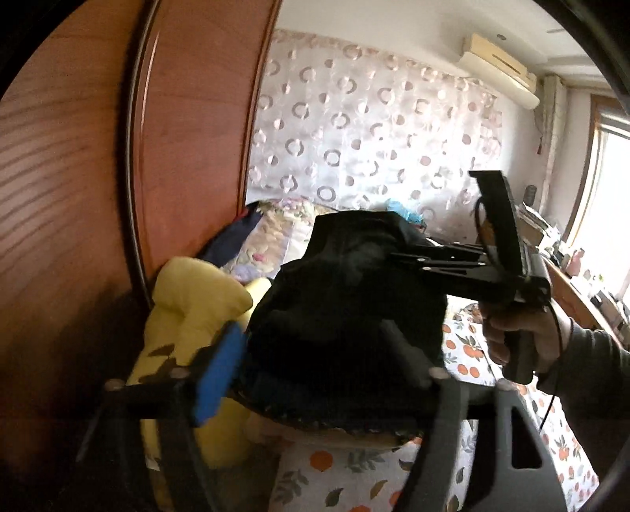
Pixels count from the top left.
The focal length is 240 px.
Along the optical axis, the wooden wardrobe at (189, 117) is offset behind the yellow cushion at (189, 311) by eighteen centimetres.
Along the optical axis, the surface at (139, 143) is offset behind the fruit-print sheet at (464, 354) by eight centimetres.
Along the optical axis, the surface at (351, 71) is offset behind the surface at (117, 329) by ninety-five centimetres.
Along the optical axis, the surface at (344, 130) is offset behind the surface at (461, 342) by one hundred thirty-four centimetres.
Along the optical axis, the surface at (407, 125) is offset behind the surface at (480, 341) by one hundred twenty-four centimetres.
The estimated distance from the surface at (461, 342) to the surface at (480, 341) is four centimetres.
